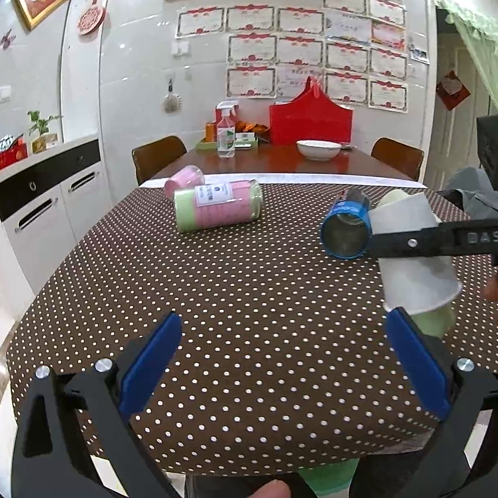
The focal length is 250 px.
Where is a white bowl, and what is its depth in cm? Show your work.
Pixel: (317, 149)
Endpoints: (297, 149), (339, 152)
Size in the image = √((339 − 297)² + (152 − 149)²) = 42 px
Physical size ≈ 15.2 cm
Distance = focal length × physical size / size in the image = 250 × 15.2 / 42 = 90.5 cm
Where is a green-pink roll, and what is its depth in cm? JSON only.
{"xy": [215, 204], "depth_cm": 35.6}
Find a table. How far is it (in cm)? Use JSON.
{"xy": [239, 294], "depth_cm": 26.4}
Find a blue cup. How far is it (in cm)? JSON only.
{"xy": [345, 233], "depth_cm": 31.4}
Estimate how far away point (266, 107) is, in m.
1.25
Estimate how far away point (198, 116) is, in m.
1.24
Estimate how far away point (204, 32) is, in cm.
97.9
